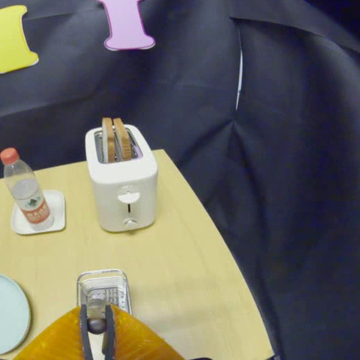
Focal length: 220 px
What's the z-distance of the toaster @ [122, 180] from the camera?
Roughly 360 mm from the viewpoint.

What's the distance to the surface at [55, 133] from the camera position?
Somewhere near 661 mm.

Find the depth of the surface at [71, 131].
I'd say 687 mm.

How far into the scene is the surface at [262, 120], counting from the camera?
I'd say 731 mm.

distance from the surface at [71, 131] to the toaster @ [122, 180]?
Just about 464 mm.

Work out how far the surface at [232, 287] is from the camera's viewpoint.
378 mm from the camera.

